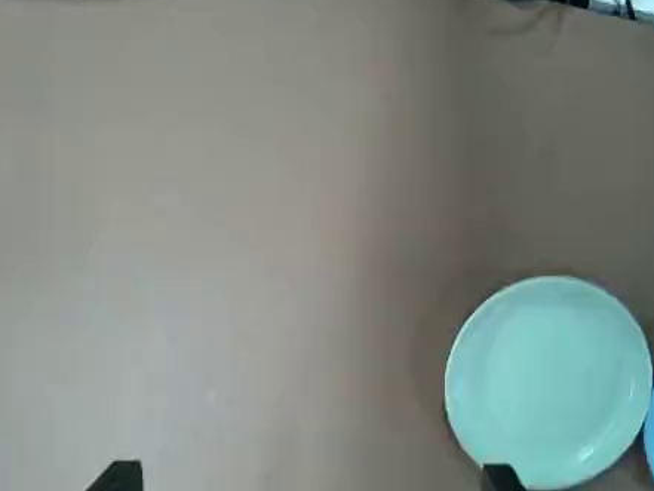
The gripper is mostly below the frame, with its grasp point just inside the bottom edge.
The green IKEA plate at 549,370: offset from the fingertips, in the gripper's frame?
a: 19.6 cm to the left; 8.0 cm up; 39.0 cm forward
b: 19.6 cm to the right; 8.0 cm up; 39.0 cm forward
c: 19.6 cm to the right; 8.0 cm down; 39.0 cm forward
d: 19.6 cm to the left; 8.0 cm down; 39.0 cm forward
c
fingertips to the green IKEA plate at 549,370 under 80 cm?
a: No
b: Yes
b
